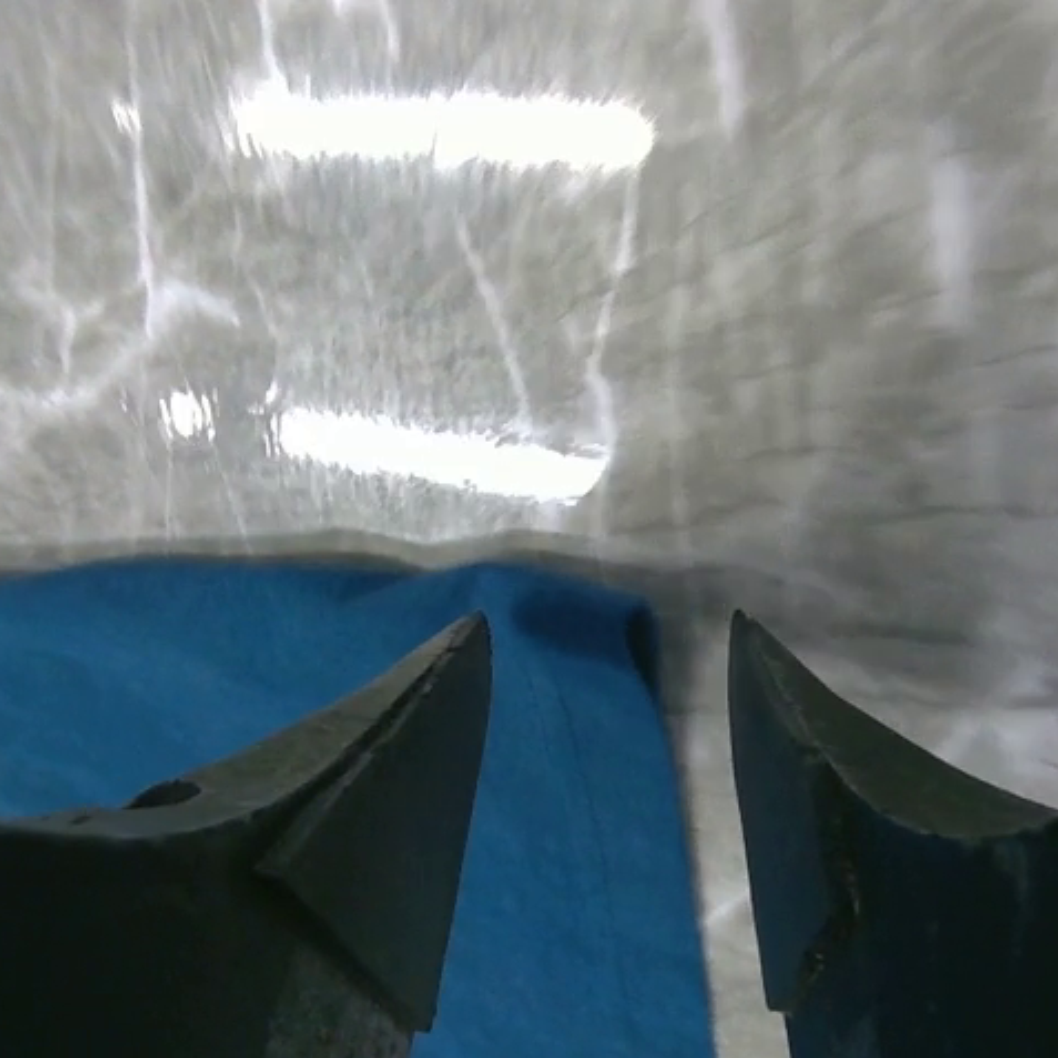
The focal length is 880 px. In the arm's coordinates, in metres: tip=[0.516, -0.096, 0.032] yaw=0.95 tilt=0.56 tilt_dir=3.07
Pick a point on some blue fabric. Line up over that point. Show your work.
Blue fabric: pixel (74, 686)
Where the gripper would land: (627, 606)
Error right in the image ≈ -0.144 m
Error up in the image ≈ -0.044 m
Image right, in the arm's axes = (cos(yaw), sin(yaw)) = (cos(0.95), sin(0.95)) = (0.582, 0.813)
Image up, in the arm's axes = (-sin(yaw), cos(yaw)) = (-0.813, 0.582)
Move = error right × image right + error up × image up = -0.144 × (0.582, 0.813) + (-0.044) × (-0.813, 0.582) = (-0.048, -0.143) m
Goal = tip + move = (0.516, -0.096) + (-0.048, -0.143) = (0.468, -0.239) m
Length of the move = √((-0.048)² + (-0.143)²) = 0.151 m
Lined up already (within 0.02 m)? 0.151 ≥ 0.02, so no
